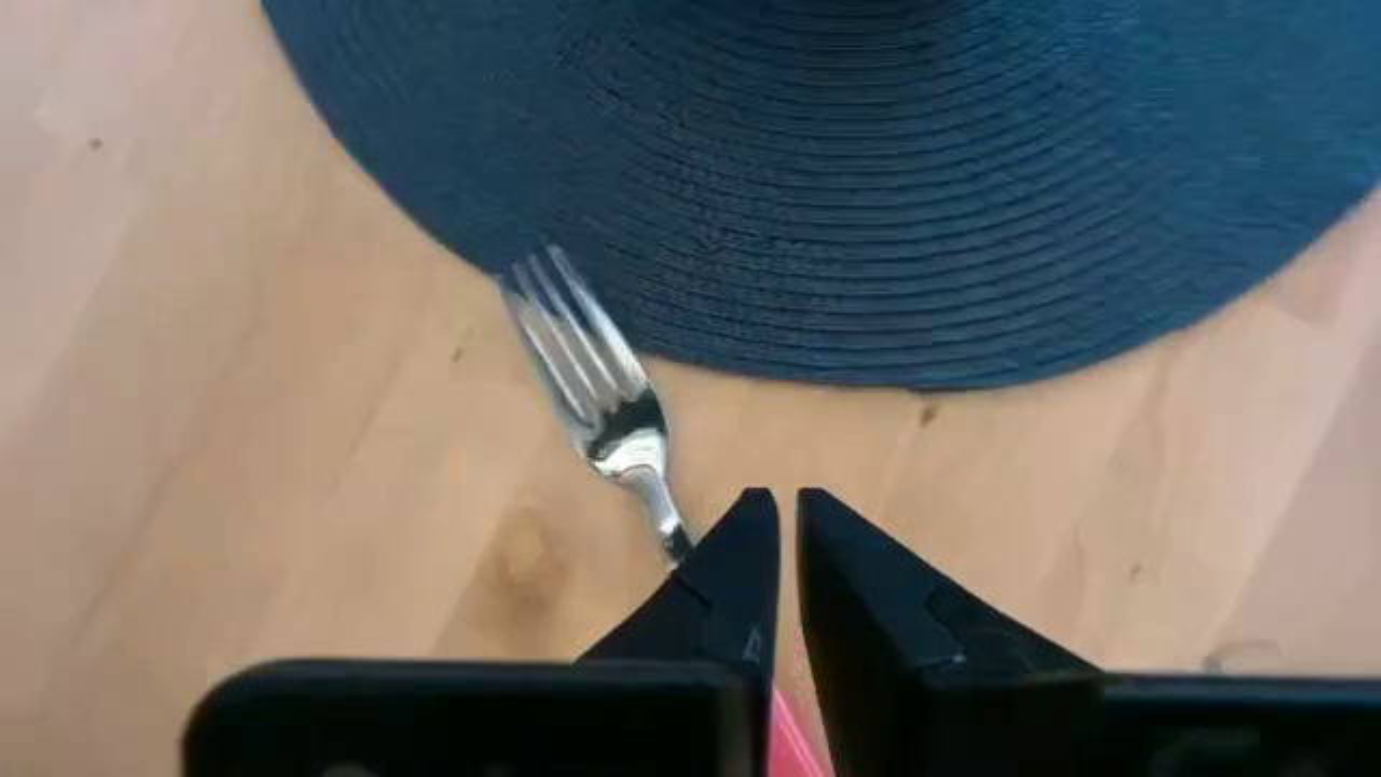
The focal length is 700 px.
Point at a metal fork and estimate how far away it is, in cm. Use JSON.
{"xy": [594, 400], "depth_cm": 20.1}
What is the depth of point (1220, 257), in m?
0.20
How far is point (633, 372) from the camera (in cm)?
20.0
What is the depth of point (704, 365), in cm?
20.0
